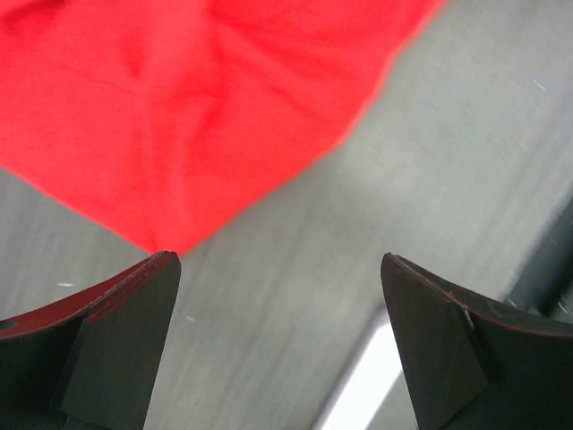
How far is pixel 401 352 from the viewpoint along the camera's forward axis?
126 mm

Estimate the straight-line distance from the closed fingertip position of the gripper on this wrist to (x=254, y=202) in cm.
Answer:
13.9

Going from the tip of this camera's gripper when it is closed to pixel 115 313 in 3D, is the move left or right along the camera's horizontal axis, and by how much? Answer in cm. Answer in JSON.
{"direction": "left", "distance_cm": 4.2}

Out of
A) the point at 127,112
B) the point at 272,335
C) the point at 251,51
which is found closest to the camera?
the point at 251,51

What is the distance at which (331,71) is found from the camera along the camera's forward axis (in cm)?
24.6

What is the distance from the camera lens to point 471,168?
26.1cm

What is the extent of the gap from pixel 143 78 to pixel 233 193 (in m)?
0.105

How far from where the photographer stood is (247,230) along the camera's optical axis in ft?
0.943

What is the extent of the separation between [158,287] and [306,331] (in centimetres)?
19.7

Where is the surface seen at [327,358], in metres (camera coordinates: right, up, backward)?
(0.034, -0.120, -0.298)

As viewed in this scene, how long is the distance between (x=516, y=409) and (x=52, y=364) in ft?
0.297

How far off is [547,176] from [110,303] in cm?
29.5

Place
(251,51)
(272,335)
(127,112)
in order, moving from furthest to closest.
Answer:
(272,335)
(127,112)
(251,51)

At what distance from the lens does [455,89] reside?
25.3 centimetres

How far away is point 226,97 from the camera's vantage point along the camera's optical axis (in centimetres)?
25.7

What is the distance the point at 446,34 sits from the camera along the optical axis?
9.75 inches

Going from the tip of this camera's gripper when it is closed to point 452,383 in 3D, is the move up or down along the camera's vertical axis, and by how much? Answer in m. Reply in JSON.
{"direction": "down", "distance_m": 0.024}

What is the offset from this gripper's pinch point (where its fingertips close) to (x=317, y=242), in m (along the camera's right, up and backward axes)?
(0.028, -0.002, -0.133)

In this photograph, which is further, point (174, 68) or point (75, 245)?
point (75, 245)

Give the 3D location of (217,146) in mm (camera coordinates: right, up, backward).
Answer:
(-52, 52, -262)

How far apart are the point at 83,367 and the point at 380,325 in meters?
0.225

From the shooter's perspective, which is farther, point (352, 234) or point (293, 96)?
point (352, 234)

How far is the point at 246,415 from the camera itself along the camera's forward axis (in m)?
0.315

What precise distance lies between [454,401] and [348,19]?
0.783ft

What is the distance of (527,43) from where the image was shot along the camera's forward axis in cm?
24.3

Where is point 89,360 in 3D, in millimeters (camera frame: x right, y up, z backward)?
(-46, -33, -80)

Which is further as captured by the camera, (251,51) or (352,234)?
(352,234)
